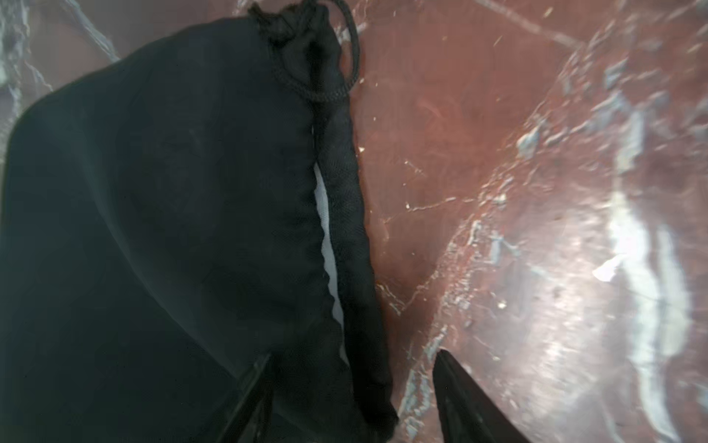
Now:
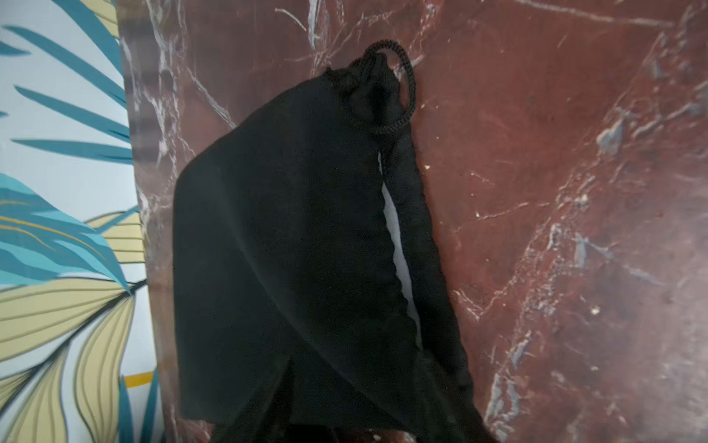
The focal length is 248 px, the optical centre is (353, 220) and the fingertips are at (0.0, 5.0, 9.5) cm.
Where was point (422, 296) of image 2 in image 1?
[348, 291]
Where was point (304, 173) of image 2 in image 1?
[214, 134]
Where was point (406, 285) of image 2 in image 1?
[333, 279]
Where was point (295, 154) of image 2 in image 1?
[201, 106]
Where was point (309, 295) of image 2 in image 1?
[208, 288]
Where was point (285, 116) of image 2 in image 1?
[195, 58]
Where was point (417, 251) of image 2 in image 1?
[346, 241]
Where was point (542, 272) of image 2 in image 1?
[461, 267]
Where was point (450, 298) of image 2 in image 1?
[376, 292]
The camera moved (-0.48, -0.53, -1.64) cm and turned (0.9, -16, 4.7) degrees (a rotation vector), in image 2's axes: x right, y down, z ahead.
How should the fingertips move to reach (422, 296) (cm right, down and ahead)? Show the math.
In image 1: (348, 291)
Lens distortion: small
Corrected for the turn = (348, 291) rotated by (-0.9, 16, -4.7) degrees = (425, 295)
Shift in x = 425 - 422 = 3 px, too small to triangulate
Depth ~ 13.3 cm
Right of the camera ~ 3.7 cm
Down from the camera ~ 3.8 cm
From the fingertips = (right, down, depth) - fingertips = (3.7, 3.8, 13.3) - (0.0, 5.0, 9.5) = (3.7, -1.2, 3.8) cm
Is that point where the fingertips would close? no
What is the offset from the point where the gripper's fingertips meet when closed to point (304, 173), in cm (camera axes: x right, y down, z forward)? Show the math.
In image 1: (214, 134)
Lens distortion: small, but non-square pixels can throw off triangulation
Depth ~ 13.8 cm
Right of the camera ~ -2.7 cm
Down from the camera ~ -2.4 cm
From the fingertips = (right, down, depth) - fingertips = (-2.7, -2.4, 13.8) - (0.0, 5.0, 9.5) = (-2.7, -7.4, 4.3) cm
Is that point where the fingertips would close? no
